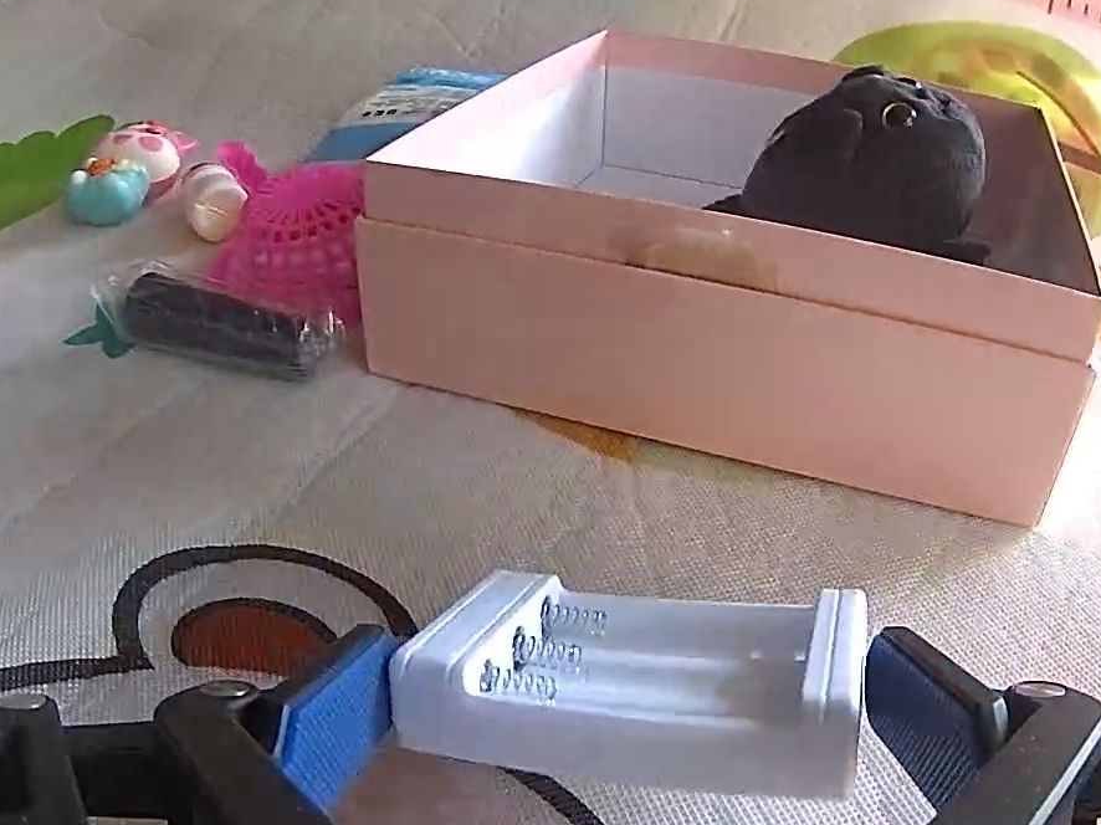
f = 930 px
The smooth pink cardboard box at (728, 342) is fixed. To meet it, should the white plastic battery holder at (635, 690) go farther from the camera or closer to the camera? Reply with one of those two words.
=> farther
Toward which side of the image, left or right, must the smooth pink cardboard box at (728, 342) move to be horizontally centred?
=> left
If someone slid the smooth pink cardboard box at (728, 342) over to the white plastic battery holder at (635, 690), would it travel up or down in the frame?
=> down
